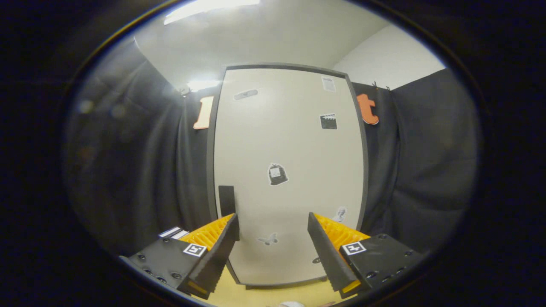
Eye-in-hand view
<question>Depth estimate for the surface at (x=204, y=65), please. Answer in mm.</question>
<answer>About 1322mm</answer>
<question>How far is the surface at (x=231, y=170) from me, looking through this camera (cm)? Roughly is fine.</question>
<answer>About 26cm</answer>
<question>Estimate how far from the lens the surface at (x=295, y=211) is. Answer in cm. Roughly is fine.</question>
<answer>About 26cm</answer>
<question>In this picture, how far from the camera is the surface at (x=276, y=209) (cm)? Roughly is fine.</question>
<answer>About 26cm</answer>
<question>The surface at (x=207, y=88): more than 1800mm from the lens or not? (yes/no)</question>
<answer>No</answer>
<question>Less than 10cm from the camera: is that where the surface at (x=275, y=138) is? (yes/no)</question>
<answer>No</answer>
